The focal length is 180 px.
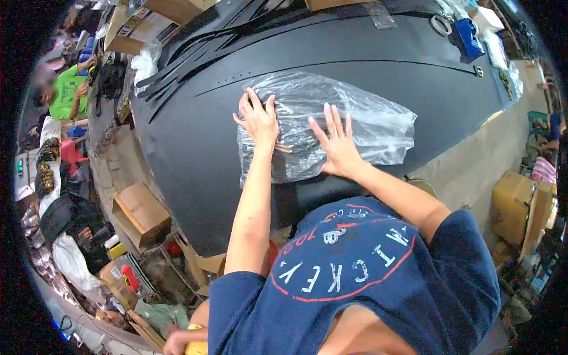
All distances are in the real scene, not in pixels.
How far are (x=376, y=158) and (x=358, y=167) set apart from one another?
0.089m

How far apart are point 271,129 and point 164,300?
142.0 centimetres

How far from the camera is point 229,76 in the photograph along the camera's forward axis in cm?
44.2

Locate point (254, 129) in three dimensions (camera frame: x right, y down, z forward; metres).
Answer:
(-0.091, -0.106, 0.402)

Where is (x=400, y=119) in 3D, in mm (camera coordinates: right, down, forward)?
(275, -144, 397)

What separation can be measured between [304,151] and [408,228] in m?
0.288

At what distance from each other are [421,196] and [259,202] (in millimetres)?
346

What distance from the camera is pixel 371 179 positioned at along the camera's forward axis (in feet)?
1.194

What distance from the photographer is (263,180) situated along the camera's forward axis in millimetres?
384

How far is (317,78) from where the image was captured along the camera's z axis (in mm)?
396

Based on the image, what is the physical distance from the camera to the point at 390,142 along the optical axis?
1.370 feet

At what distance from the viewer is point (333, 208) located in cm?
38.2

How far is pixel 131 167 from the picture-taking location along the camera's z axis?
3.772 feet

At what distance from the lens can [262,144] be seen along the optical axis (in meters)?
0.391

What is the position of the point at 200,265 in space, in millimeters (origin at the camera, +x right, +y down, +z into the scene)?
(-789, 757, 1235)

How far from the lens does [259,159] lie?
1.260 ft

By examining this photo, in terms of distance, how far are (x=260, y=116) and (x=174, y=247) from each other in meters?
1.459
